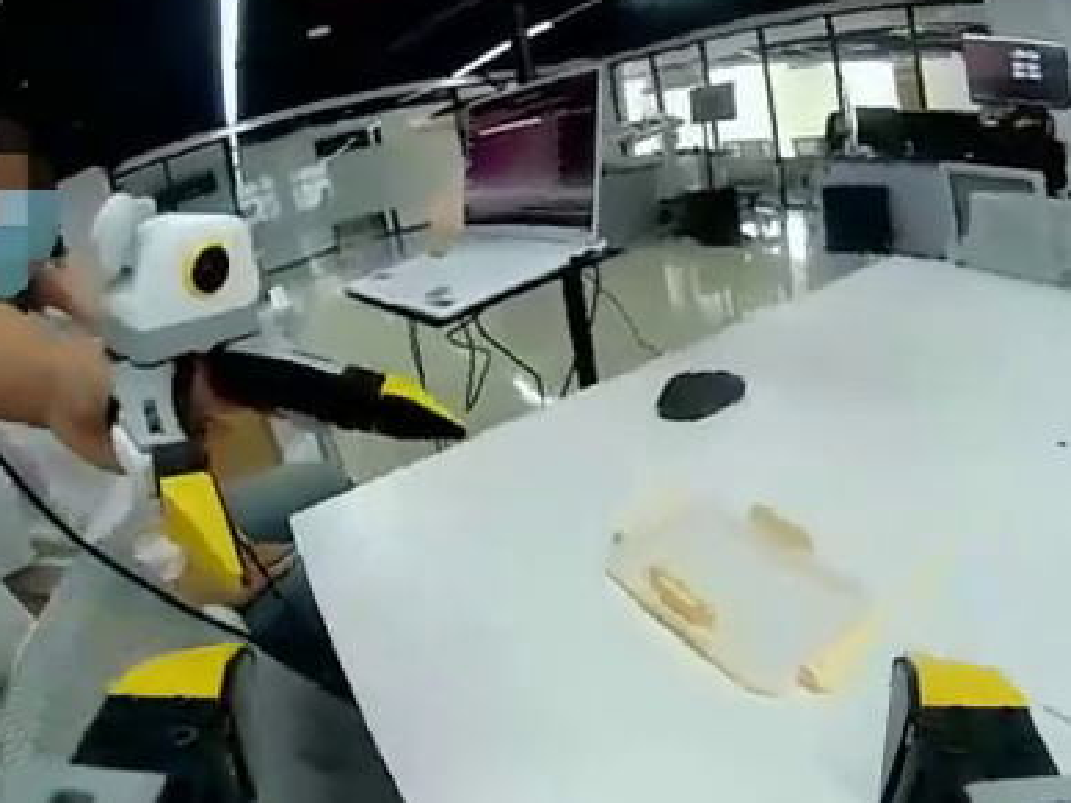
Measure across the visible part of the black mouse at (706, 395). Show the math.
Actual span ≈ 8.7 cm
Opposite edges: (661, 395), (741, 395)
Span in the image = 741 − 661 = 80 px
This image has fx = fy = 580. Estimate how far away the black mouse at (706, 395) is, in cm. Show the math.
Distance = focal length × actual span ÷ span in the image = 580 × 8.7 ÷ 80 = 63.1 cm
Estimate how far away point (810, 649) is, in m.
0.297
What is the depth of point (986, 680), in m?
0.069
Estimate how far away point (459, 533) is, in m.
0.472
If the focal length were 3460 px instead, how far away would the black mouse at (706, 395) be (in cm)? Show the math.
Distance = focal length × actual span ÷ span in the image = 3460 × 8.7 ÷ 80 = 376.3 cm
